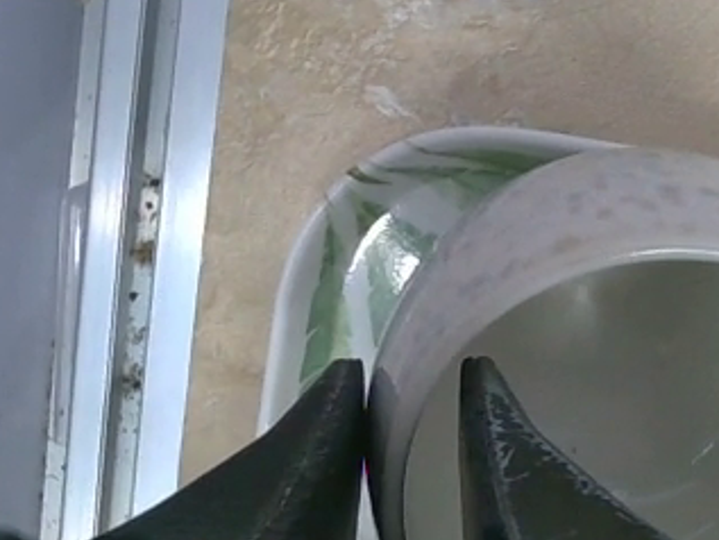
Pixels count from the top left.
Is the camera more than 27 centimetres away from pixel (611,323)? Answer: No
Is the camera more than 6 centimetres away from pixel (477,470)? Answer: Yes
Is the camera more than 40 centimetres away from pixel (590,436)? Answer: No
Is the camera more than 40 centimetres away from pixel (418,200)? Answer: No
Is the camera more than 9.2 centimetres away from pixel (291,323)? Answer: Yes
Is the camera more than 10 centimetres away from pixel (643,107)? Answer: Yes
